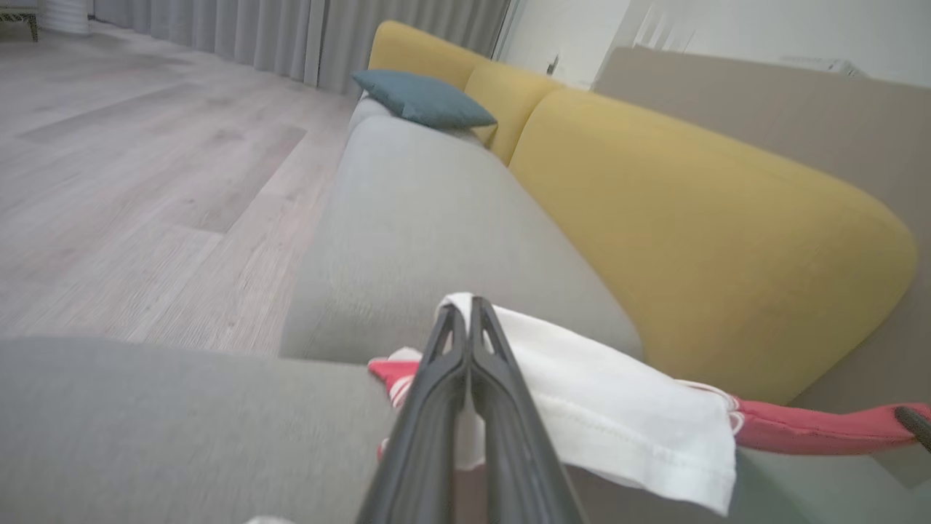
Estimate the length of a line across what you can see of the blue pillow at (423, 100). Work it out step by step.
Physical size ≈ 63.6 cm
Endpoints: (354, 79), (496, 122)
Apparent size = sqrt((496 - 354)^2 + (122 - 79)^2) = 148 px
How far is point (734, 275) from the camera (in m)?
0.535
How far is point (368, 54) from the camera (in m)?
2.992
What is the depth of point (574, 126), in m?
1.054
